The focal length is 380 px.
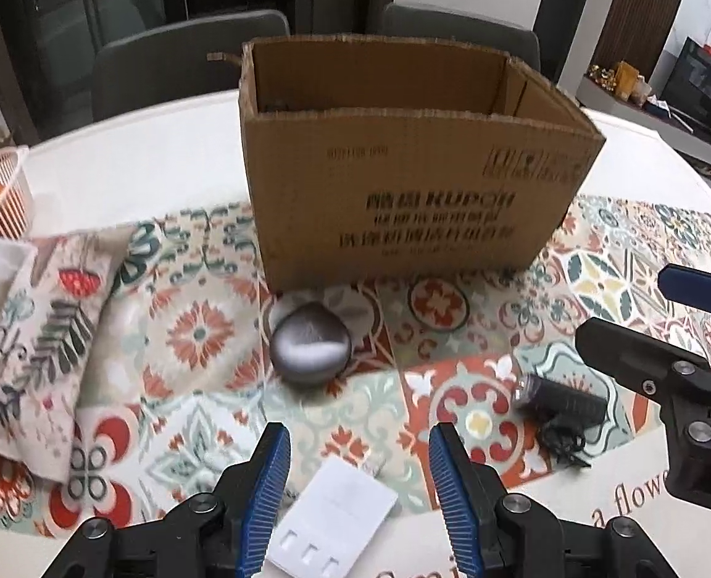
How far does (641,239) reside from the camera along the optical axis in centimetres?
37.8

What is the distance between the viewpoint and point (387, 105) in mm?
315

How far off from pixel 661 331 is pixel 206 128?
58.4 centimetres

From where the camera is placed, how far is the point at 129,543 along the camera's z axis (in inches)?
2.26

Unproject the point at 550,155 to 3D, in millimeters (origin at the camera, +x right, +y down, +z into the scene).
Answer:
(123, -89, 210)

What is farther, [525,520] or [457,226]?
[457,226]

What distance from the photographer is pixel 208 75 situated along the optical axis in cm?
53.4

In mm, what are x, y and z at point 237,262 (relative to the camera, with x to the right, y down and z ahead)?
(-98, -23, 305)

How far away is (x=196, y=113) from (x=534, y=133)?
18.16 inches

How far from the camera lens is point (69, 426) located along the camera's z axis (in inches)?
7.34

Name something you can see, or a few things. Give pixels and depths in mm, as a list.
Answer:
- white flat adapter [333, 527]: 177 mm
- patterned tissue pouch [36, 323]: 193 mm
- grey rounded case [310, 343]: 234 mm
- open cardboard box [413, 188]: 220 mm

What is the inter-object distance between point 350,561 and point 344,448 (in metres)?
0.07

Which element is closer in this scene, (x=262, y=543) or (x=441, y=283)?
(x=262, y=543)

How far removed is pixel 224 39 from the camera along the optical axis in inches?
20.03

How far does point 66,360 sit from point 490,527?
26.8cm

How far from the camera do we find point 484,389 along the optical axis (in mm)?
249

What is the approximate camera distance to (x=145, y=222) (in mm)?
332

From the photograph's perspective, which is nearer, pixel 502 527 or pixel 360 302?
pixel 502 527
